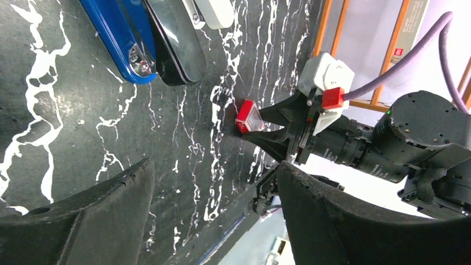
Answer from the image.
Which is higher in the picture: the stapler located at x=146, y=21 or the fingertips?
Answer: In the picture, the stapler located at x=146, y=21 appears higher than the fingertips.
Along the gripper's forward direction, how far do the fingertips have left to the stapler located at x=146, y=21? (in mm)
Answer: Approximately 58 millimetres.
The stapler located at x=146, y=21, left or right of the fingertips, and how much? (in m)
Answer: Estimate: 0.039 metres to the left.
